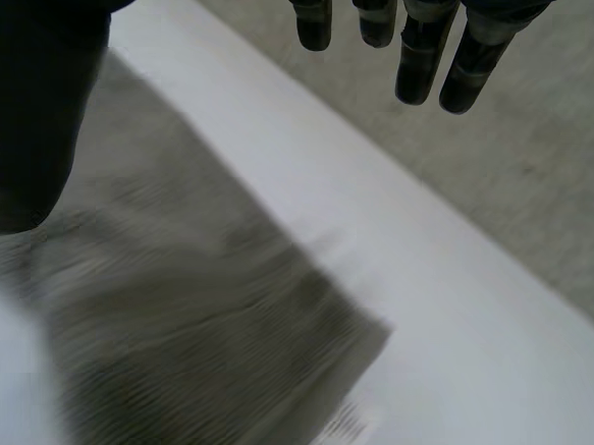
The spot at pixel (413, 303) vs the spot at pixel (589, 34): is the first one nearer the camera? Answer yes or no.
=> yes
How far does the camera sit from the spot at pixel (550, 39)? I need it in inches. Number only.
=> 20
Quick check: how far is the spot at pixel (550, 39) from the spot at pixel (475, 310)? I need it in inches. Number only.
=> 14
